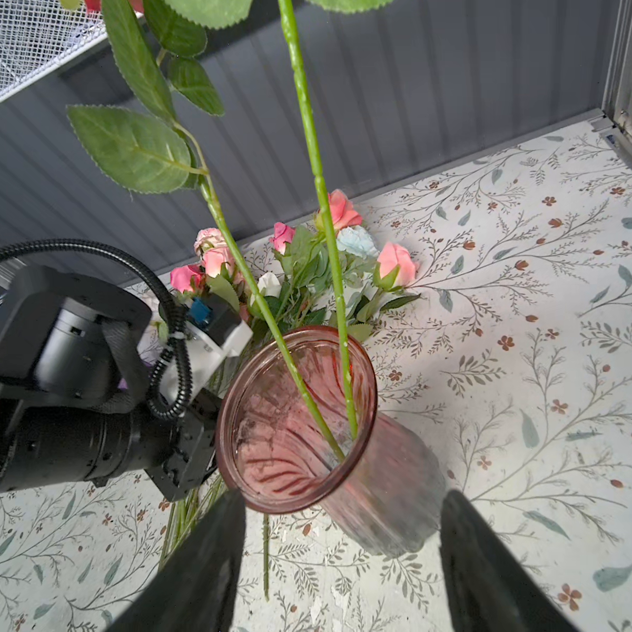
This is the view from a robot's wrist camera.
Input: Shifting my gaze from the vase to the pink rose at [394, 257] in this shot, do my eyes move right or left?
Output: Right.
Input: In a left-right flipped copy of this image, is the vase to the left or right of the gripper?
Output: Right.
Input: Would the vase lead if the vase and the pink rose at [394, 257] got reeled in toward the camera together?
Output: Yes.
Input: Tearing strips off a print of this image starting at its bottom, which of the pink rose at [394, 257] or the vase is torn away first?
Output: The vase.
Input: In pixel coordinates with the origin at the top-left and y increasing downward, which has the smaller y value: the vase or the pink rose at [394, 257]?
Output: The pink rose.
